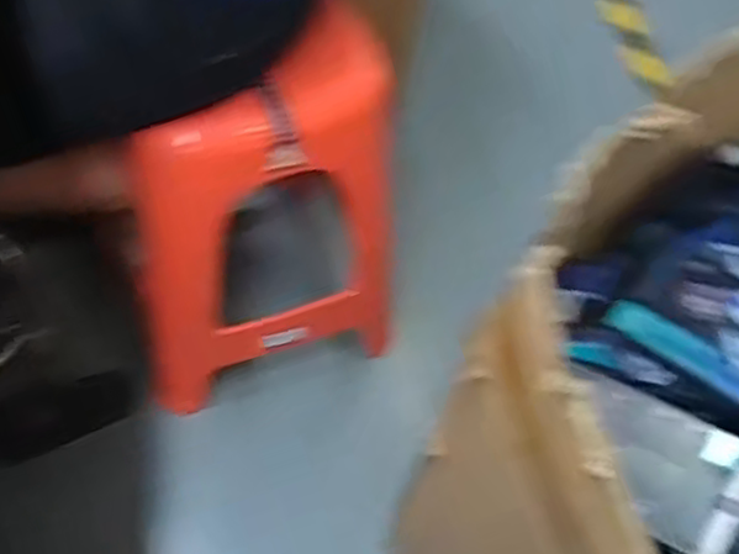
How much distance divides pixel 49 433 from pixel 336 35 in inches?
24.24

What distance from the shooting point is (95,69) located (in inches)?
31.36

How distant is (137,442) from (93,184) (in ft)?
1.299

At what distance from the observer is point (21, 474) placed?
1018mm

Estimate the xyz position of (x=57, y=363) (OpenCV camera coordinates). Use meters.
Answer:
(-0.431, 0.118, 1.103)

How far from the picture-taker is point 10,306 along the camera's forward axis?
42.75 inches

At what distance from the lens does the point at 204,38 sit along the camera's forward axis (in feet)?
2.641

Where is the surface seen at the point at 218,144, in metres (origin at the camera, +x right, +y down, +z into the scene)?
(-0.165, -0.139, 0.911)

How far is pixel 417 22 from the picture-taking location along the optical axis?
4.731 ft

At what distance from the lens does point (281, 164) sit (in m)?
0.931

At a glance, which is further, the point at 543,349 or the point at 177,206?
the point at 177,206

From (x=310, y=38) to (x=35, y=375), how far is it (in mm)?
563

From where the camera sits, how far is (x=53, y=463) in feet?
3.460

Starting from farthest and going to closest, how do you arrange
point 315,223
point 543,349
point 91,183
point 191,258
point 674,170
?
point 315,223
point 191,258
point 91,183
point 674,170
point 543,349

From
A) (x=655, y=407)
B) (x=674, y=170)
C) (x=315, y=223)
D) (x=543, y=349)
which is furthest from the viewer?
(x=315, y=223)

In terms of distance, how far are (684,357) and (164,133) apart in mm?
540

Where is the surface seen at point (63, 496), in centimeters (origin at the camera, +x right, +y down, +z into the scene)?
(-40.6, 29.1, 104.5)

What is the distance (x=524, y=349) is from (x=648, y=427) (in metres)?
0.180

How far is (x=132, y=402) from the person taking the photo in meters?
1.142

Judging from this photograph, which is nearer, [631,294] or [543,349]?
[543,349]

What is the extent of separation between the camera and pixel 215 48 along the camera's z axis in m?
0.829

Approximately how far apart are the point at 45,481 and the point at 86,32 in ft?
1.926
